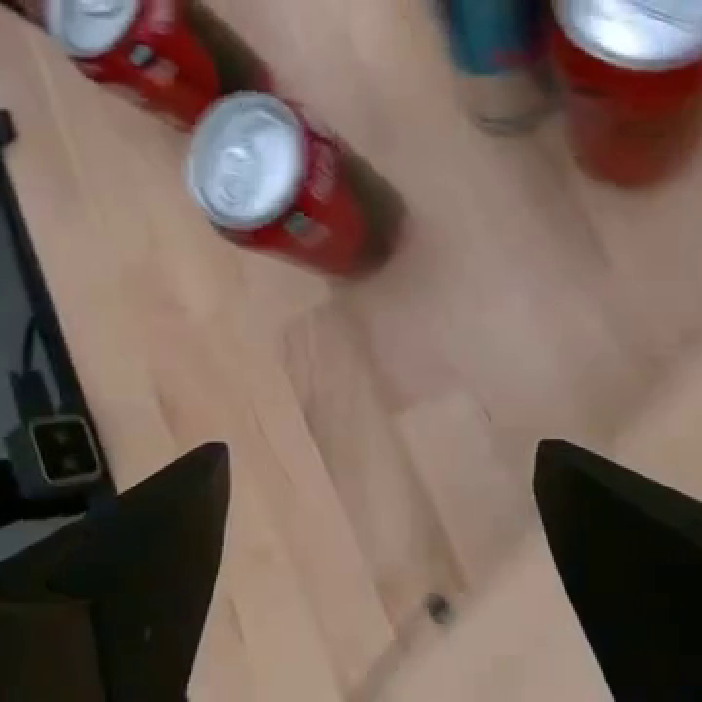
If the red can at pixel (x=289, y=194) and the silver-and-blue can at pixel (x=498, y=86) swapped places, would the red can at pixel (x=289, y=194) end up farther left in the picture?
no
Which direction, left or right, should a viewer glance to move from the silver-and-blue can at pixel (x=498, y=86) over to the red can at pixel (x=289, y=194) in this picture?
left
